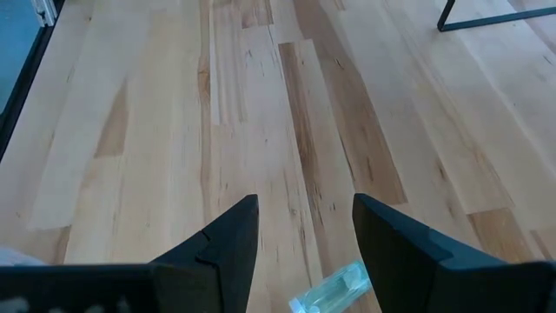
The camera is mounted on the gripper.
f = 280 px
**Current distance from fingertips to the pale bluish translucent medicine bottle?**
13.0cm

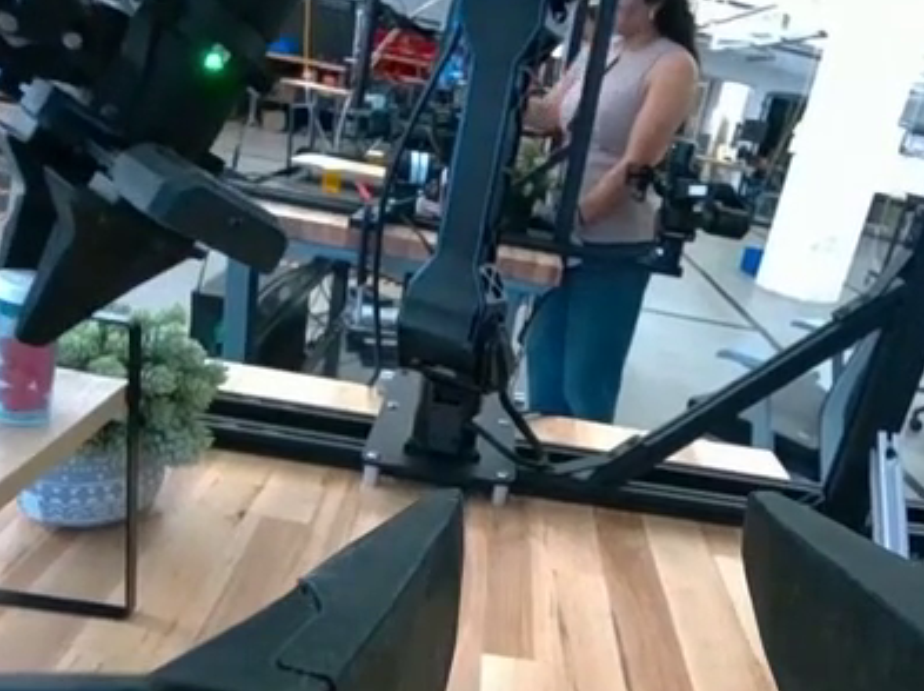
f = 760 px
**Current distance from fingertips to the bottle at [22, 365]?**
30.8cm

